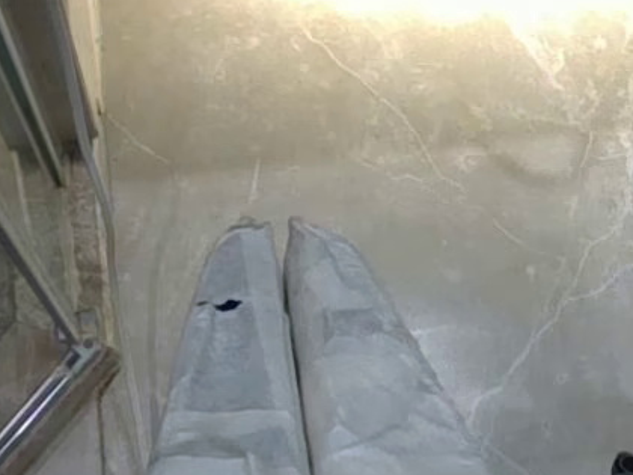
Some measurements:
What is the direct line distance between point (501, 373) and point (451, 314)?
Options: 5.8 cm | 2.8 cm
5.8 cm
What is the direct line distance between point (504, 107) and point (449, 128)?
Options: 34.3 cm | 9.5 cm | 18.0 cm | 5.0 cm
5.0 cm
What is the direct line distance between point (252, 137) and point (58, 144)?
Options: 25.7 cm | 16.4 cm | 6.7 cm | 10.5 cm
16.4 cm
